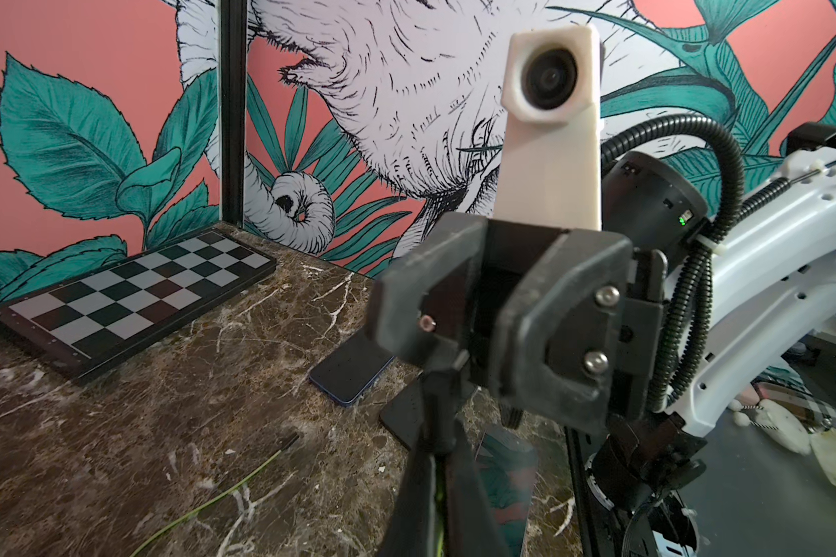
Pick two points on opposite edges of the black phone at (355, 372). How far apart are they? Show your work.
Actual span ≈ 7.2 cm
Opposite edges: (334, 351), (369, 386)
Apparent span = √((369 - 334)² + (386 - 351)²) = 49 px
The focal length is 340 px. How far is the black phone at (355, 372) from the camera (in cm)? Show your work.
Distance from the camera = focal length × actual span / apparent span = 340 × 7.2 / 49 = 50.0 cm
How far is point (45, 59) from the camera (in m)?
0.40
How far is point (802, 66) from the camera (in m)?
0.47
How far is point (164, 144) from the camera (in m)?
0.57
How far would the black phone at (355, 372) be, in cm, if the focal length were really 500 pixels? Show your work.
Distance from the camera = focal length × actual span / apparent span = 500 × 7.2 / 49 = 73.5 cm
